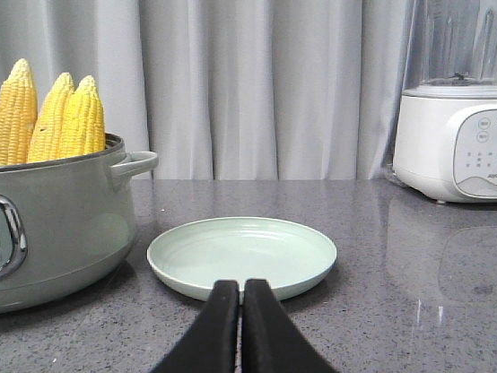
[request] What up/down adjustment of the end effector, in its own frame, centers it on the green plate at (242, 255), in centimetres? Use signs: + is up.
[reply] -16.2
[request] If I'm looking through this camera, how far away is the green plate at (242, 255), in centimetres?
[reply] 49.2
